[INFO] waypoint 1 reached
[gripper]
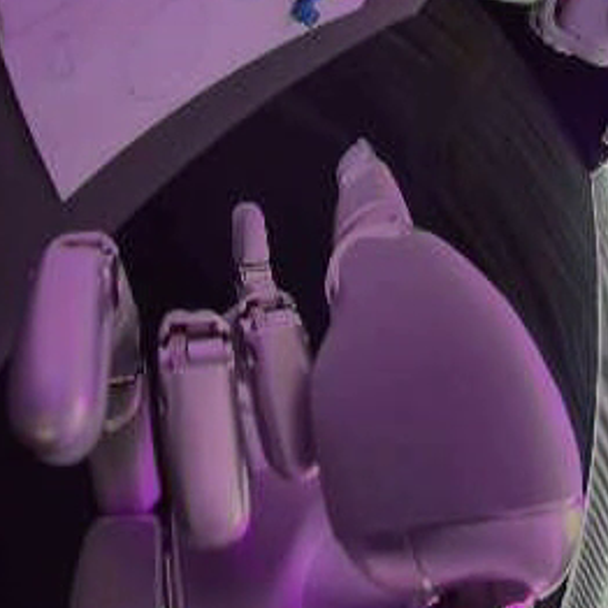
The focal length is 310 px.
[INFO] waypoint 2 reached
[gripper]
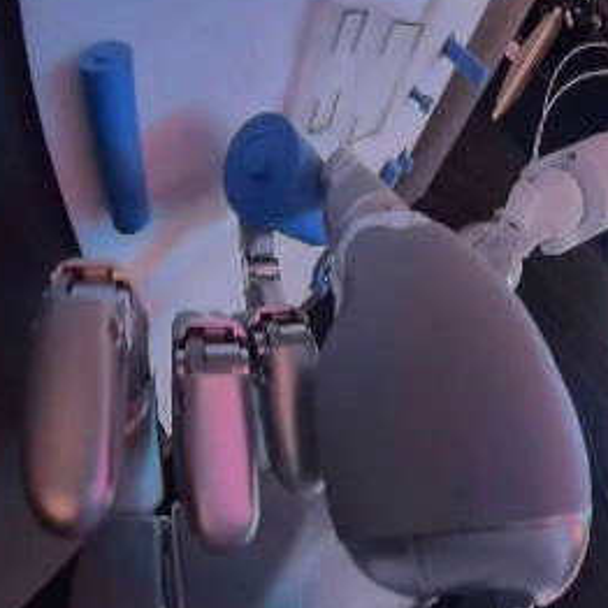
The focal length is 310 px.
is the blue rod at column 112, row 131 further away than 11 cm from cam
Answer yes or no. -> no
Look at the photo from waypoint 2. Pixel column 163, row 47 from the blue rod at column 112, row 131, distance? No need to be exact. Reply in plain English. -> Roughly 3 cm.
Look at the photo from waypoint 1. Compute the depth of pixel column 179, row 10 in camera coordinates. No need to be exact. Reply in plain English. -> It's 14 cm away.
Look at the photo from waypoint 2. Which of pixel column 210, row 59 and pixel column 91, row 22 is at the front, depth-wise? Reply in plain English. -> Should be pixel column 91, row 22.
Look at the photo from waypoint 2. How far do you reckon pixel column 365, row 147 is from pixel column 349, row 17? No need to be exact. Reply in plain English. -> It's about 14 cm.
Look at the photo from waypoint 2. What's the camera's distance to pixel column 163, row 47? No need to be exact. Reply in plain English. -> Estimated at 8 cm.
